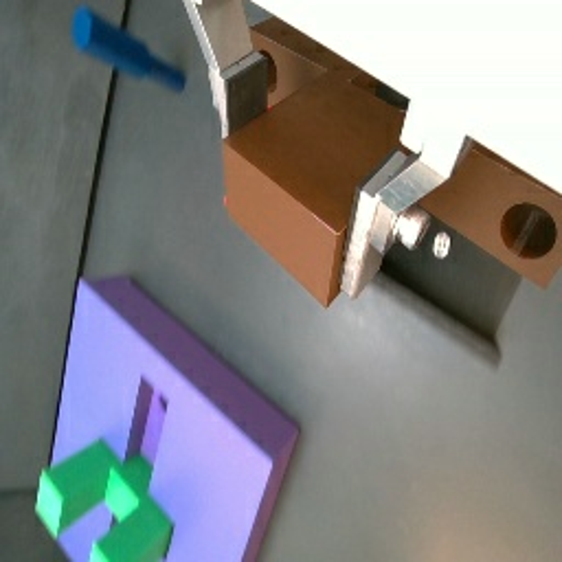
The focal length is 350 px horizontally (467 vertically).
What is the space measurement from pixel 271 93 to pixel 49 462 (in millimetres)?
488

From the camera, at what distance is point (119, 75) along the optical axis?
0.364 meters

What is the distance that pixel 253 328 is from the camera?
0.308 m

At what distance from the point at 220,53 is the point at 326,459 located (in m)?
0.239

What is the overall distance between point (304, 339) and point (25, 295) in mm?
333

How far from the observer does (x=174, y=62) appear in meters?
0.329

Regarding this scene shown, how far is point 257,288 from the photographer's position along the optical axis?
0.995ft

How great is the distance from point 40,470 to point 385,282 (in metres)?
0.512

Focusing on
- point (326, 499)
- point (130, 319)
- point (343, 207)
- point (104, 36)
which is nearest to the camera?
point (343, 207)

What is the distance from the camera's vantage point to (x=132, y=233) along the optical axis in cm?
37.1

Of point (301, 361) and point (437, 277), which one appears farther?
point (301, 361)

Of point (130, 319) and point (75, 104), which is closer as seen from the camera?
point (130, 319)

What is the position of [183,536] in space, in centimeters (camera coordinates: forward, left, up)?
(29.1, 7.8, -16.2)

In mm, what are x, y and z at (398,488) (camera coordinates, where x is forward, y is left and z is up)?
(259, -94, -117)

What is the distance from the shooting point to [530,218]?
0.563 ft

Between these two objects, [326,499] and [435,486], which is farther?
[326,499]

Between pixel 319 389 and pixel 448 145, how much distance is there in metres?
0.210

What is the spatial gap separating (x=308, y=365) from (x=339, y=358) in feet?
0.089

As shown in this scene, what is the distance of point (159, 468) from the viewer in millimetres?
299

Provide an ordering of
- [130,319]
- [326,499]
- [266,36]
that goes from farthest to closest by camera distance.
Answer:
[130,319] → [326,499] → [266,36]

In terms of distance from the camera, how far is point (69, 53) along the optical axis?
0.341 m

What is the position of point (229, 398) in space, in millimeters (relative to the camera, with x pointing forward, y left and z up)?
(282, 37, -71)

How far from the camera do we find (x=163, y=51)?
0.335 meters
